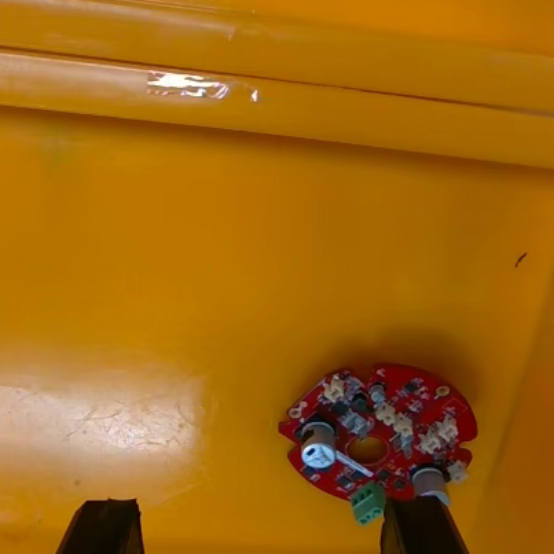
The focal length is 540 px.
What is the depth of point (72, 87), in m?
0.151
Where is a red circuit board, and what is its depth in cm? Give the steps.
Location: (430, 421)
Endpoints: (279, 431), (476, 431)
Apparent size = 476 − 279 = 197 px
True size ≈ 9.4 cm
Depth = focal length × true size / apparent size = 540 × 9.4 / 197 = 25.8 cm
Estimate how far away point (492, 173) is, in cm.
22.8
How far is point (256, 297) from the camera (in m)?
0.245
